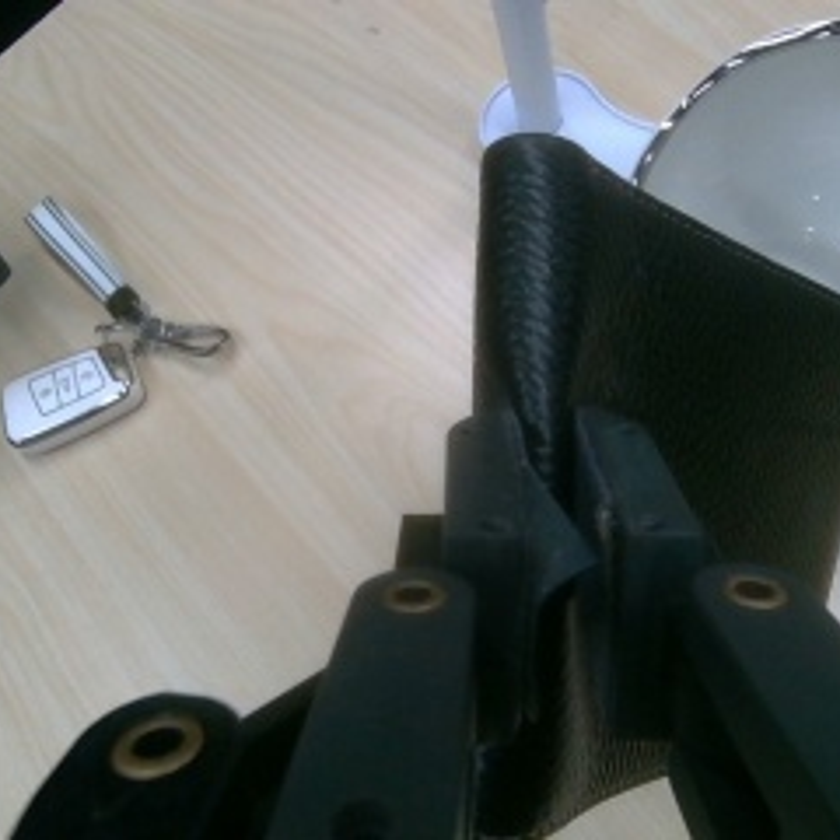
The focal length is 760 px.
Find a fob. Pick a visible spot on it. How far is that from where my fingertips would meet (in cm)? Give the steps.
Where the fingertips would meet: pixel (531, 463), depth ≈ 11.2 cm
Fob: pixel (68, 397), depth ≈ 35.7 cm
Forward = object depth − fingertip depth = 35.7 − 11.2 = 24.5 cm
Right of the fingertips ≈ -19.9 cm
Down from the fingertips ≈ -1.7 cm
Distance = √(forward² + right² + down²) = √(24.5² + (-19.9)² + (-1.7)²) = 31.6 cm
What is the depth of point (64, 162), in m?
0.43
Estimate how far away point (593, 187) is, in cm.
12.1
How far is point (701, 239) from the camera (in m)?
0.14
